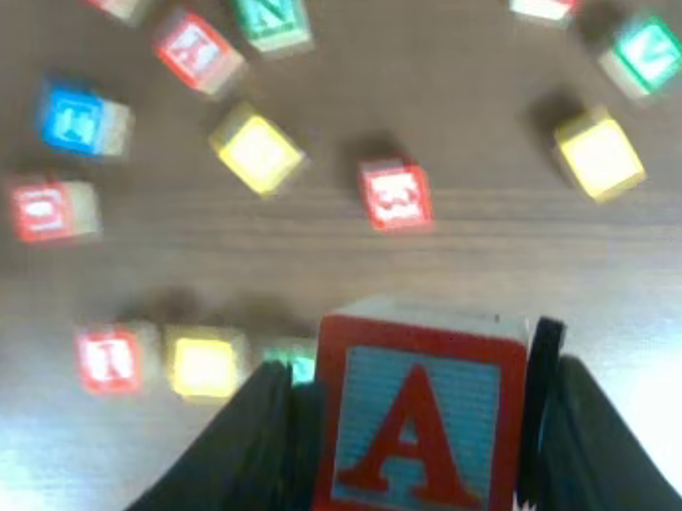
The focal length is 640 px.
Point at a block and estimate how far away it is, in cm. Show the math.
Pixel: (419, 364)
Edges: (326, 407), (522, 413)
Span in the image = √((522 − 326)² + (413 − 407)²) = 196 px
Real span ≈ 2.5 cm
Depth = focal length × real span / span in the image = 640 × 2.5 / 196 = 8.2 cm
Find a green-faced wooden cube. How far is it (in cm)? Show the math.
Pixel: (272, 14)
Edges: (238, 19), (301, 3)
Span in the image = √((301 − 238)² + (19 − 3)²) = 65 px
Real span ≈ 3.5 cm
Depth = focal length × real span / span in the image = 640 × 3.5 / 65 = 34.5 cm
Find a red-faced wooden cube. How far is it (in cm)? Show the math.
Pixel: (394, 187)
Edges: (392, 159), (399, 228)
Span in the image = √((399 − 392)² + (228 − 159)²) = 69 px
Real span ≈ 3.6 cm
Depth = focal length × real span / span in the image = 640 × 3.6 / 69 = 33.4 cm
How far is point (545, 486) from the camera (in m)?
0.080
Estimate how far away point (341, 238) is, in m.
0.370
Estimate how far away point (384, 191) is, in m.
0.339
